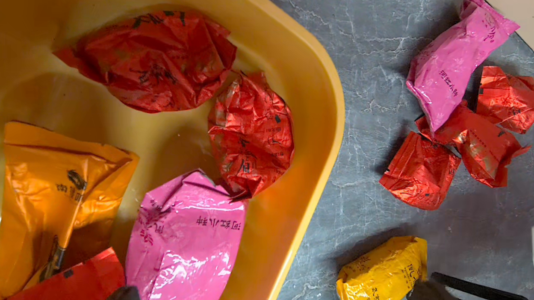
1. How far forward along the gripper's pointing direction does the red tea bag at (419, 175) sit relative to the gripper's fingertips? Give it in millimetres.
142 mm.
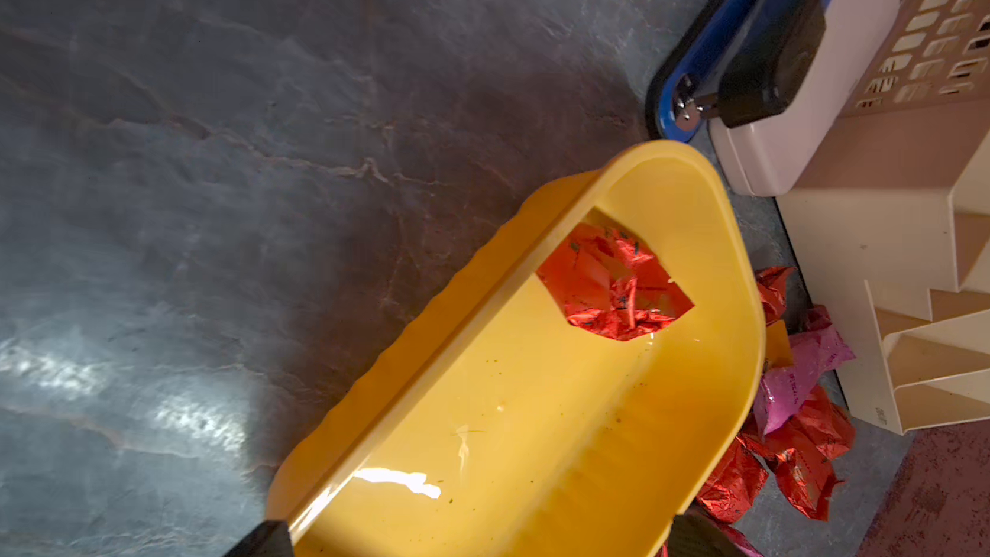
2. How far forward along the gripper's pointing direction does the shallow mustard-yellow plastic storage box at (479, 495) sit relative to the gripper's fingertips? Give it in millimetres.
92 mm.
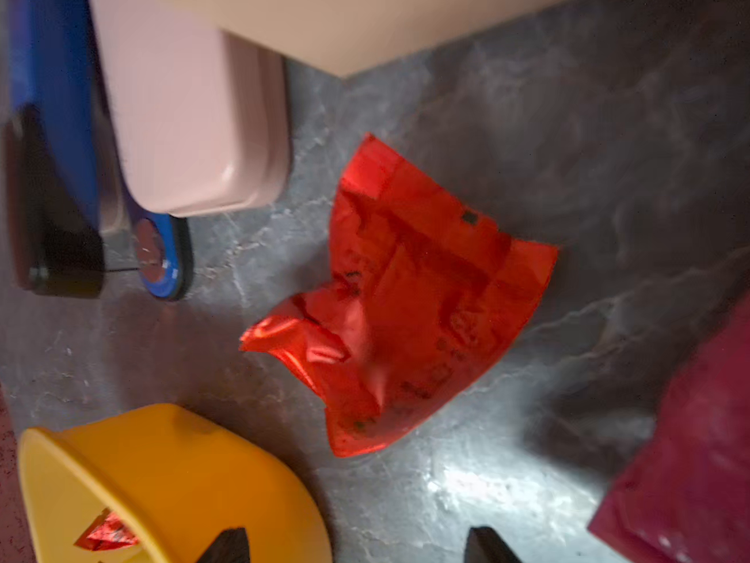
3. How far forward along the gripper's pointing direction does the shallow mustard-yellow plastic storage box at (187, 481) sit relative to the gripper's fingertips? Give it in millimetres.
41 mm.
